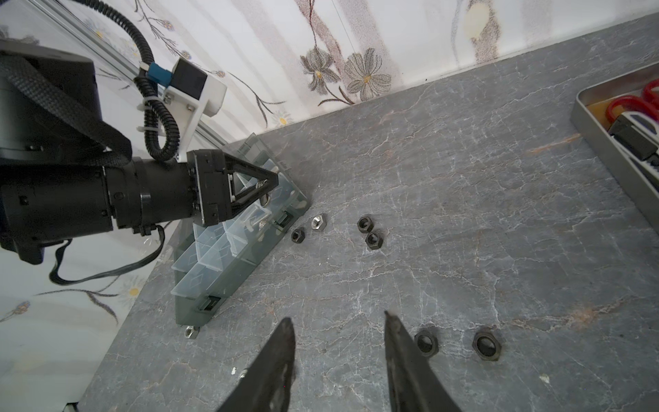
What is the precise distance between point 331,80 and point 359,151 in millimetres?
201

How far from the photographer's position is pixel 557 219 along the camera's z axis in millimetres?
234

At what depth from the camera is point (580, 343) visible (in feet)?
0.616

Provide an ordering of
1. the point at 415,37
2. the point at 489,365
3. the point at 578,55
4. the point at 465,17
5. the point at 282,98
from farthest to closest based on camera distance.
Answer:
the point at 282,98 → the point at 415,37 → the point at 465,17 → the point at 578,55 → the point at 489,365

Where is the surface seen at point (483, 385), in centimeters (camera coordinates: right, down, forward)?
(12.8, 15.5, 20.4)

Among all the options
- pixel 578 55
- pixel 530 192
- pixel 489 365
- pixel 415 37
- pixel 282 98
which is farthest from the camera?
pixel 282 98

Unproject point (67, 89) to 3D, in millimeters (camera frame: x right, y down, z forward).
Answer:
(-172, -64, 148)

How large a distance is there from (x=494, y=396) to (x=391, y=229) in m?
0.181

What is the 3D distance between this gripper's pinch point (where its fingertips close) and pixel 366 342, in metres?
0.209

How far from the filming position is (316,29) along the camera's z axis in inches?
17.67

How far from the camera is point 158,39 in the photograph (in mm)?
560

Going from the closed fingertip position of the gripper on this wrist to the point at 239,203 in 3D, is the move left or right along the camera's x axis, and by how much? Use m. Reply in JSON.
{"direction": "left", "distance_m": 0.105}

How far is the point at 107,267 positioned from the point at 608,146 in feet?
3.167

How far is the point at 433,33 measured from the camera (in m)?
0.399

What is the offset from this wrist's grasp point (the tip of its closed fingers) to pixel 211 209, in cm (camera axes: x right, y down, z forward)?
(-11.6, -4.0, 12.0)

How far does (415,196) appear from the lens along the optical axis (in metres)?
0.329

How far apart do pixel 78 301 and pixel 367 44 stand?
859 mm

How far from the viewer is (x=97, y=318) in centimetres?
58.6

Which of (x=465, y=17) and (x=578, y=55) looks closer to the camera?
(x=578, y=55)

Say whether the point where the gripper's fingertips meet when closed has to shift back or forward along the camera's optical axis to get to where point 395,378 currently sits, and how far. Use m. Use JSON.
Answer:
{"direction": "back", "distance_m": 0.017}

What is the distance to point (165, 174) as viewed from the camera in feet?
0.688

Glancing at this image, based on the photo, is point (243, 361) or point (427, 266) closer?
point (427, 266)

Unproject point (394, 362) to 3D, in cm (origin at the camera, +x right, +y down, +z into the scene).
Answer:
(1.9, 5.2, 7.8)

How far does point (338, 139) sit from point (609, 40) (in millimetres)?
399

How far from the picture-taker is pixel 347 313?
29.9 centimetres

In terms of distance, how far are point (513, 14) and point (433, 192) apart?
0.286 metres

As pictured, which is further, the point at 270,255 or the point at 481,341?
the point at 270,255
